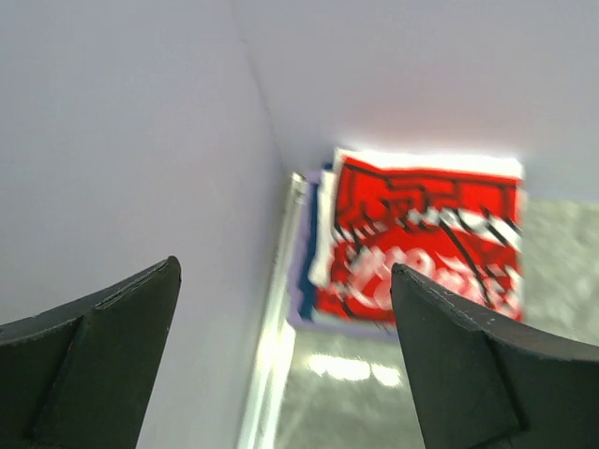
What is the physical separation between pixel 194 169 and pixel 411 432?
0.368 meters

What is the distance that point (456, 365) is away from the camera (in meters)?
0.087

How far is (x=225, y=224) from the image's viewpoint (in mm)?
369

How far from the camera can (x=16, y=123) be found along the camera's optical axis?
5.87 inches

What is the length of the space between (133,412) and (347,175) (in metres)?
0.410

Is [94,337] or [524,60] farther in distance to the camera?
[524,60]

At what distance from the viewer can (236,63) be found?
1.154ft

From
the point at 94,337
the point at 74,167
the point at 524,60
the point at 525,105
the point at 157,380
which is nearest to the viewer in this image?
the point at 94,337

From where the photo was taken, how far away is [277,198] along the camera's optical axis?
54.4cm

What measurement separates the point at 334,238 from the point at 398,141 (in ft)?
0.483

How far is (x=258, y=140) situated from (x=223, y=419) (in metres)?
0.325

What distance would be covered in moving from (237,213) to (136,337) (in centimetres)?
29.3

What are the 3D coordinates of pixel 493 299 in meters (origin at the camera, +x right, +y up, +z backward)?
(0.213, -0.082, -0.399)

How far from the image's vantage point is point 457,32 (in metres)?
0.307

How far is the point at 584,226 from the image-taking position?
47.3cm

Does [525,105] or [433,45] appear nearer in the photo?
[433,45]

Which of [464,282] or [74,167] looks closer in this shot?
[74,167]

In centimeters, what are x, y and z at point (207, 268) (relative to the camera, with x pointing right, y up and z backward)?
(-8.5, -4.1, -34.1)

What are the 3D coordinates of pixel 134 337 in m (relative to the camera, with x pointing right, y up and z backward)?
(-0.050, -0.034, -0.109)

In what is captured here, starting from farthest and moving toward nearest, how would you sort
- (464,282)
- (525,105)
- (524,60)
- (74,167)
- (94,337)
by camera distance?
(464,282) → (525,105) → (524,60) → (74,167) → (94,337)

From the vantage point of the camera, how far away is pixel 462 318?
89 millimetres

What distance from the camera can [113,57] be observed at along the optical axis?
0.647ft
